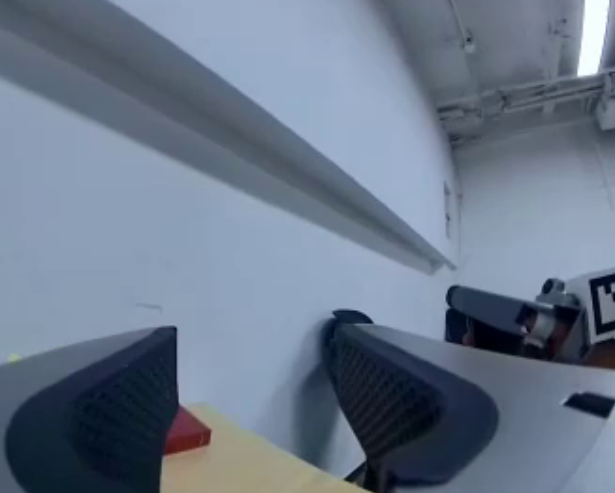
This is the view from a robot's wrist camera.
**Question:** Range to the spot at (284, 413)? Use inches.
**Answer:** Roughly 37.4 in

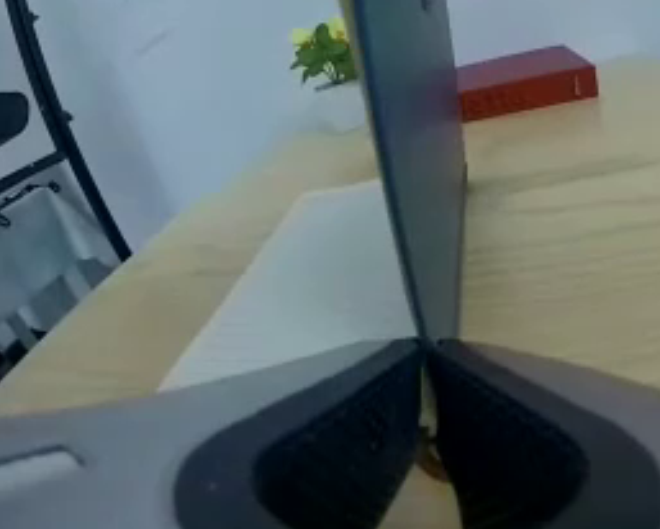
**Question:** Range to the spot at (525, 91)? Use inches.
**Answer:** Roughly 13.2 in

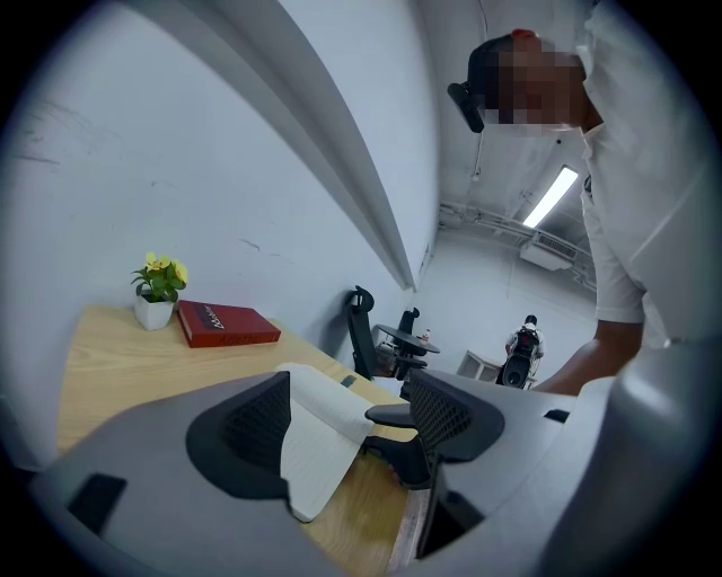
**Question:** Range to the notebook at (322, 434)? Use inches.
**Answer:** Roughly 8.2 in

